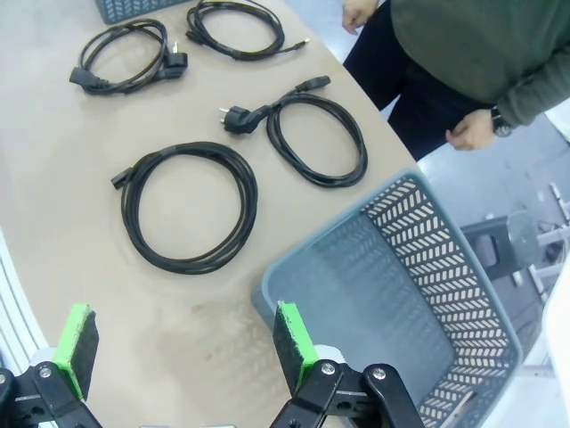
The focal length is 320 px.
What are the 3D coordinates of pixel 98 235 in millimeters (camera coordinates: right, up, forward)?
(-244, -16, 391)

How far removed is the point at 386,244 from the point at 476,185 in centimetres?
142.7

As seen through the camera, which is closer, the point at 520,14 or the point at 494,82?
the point at 520,14

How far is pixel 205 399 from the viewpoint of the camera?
361 mm

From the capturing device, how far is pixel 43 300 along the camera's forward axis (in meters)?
0.340

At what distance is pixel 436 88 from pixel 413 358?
1.596ft

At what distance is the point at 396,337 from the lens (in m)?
0.414

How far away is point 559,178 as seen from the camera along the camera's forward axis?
154.8 cm

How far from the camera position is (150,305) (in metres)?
0.389

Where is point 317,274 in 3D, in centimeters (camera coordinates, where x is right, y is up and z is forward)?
(4.8, -6.4, 41.2)

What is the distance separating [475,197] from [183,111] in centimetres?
157.9

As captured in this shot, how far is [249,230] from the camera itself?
40.8 centimetres

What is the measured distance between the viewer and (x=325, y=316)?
39.8 cm

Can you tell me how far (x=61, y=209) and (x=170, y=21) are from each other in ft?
1.248

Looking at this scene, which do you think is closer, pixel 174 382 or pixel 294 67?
pixel 174 382

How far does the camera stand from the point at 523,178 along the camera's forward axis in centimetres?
154.9

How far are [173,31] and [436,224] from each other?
52.7 centimetres

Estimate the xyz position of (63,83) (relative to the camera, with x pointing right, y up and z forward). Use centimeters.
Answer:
(-35.3, 22.9, 41.2)

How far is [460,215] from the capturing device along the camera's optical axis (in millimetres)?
1479

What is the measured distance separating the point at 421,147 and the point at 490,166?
1243mm
